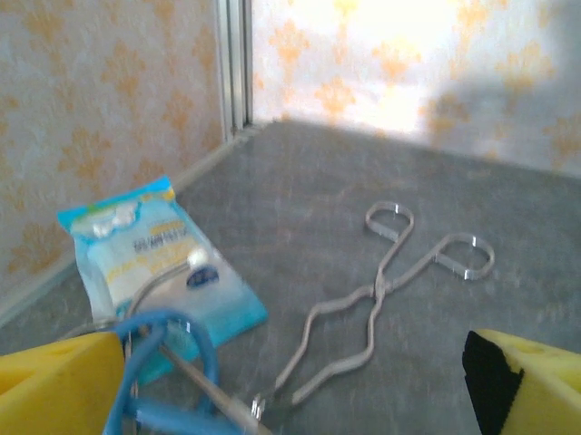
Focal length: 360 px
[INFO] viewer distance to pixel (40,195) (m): 0.300
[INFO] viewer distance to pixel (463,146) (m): 0.459
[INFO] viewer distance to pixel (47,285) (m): 0.244
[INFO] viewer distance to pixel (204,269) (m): 0.243
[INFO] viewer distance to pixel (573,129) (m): 0.405
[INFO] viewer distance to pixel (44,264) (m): 0.318
